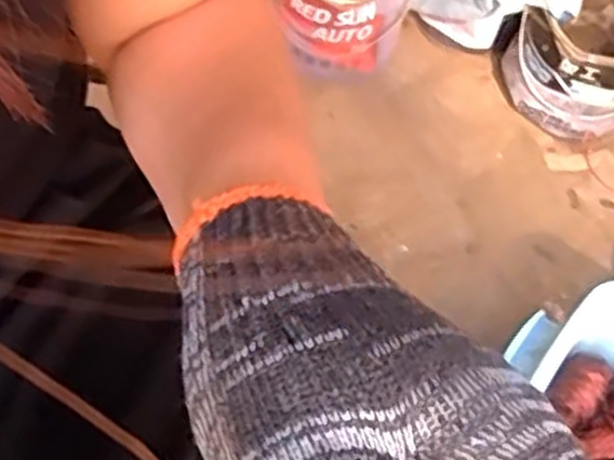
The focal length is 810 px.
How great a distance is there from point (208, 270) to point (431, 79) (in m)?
0.892

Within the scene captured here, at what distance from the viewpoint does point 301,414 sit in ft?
0.544

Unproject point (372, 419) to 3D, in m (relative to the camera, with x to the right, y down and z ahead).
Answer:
(0.013, 0.037, 0.163)

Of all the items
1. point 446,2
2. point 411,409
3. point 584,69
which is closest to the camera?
point 411,409

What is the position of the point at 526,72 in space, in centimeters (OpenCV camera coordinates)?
(24.9, -17.9, 92.5)

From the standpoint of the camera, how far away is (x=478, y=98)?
1.027 m

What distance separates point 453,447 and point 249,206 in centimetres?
8.1

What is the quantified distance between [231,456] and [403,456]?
35 mm

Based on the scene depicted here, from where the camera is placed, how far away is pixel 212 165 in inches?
9.21

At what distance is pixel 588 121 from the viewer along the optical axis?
937mm

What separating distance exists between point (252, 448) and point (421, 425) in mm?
34

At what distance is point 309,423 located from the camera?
0.542 feet

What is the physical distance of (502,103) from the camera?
3.347 ft

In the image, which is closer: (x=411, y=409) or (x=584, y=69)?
(x=411, y=409)

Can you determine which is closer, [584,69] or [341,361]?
[341,361]

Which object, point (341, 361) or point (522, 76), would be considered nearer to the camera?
point (341, 361)

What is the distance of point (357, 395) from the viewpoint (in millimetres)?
165

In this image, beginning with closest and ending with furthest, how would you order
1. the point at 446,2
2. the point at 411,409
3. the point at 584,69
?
the point at 411,409
the point at 584,69
the point at 446,2

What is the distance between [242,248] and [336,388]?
0.047 meters

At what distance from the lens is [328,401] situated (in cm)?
16.5

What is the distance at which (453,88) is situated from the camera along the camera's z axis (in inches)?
40.88

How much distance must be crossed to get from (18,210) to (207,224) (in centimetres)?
23.0

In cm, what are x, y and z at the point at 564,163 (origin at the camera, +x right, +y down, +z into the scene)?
(30.8, -8.0, 98.6)
